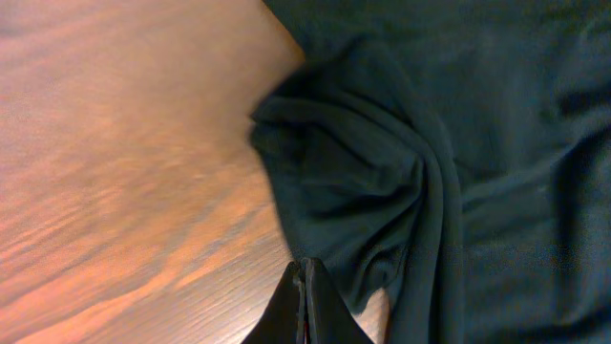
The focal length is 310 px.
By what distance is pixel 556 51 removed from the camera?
0.794 ft

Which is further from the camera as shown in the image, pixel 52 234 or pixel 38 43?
pixel 38 43

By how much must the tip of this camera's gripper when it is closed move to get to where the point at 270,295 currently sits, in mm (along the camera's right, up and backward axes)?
(-22, -51, -118)

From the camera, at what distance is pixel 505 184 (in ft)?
0.731

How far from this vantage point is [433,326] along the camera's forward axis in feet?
0.673

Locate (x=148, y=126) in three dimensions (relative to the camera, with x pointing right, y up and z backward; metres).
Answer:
(-0.118, 0.034, -0.236)

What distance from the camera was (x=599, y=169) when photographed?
0.224 meters

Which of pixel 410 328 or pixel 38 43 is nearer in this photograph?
pixel 410 328

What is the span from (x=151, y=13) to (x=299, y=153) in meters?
0.170

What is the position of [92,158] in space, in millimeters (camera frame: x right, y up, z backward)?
(-160, 10, -233)

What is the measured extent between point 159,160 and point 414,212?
19.0 cm

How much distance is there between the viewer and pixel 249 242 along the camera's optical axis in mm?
219

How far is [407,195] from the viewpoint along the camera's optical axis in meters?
0.218

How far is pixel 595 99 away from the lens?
0.236 meters

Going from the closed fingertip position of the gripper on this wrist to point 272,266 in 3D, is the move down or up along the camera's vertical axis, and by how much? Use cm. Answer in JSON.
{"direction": "down", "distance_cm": 3.2}

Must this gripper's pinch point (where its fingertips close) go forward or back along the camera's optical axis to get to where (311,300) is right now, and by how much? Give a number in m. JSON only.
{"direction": "back", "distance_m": 0.026}

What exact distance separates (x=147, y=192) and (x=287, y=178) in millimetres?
105

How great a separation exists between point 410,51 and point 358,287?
180 mm

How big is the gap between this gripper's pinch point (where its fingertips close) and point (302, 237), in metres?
0.122

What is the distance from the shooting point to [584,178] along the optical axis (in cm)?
22.3

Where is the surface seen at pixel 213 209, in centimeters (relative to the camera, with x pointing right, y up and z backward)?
(-6.5, -2.8, -22.4)

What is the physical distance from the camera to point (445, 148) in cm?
22.4

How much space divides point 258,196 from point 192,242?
0.187 feet

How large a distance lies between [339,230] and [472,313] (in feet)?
0.343

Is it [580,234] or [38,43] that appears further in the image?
[38,43]
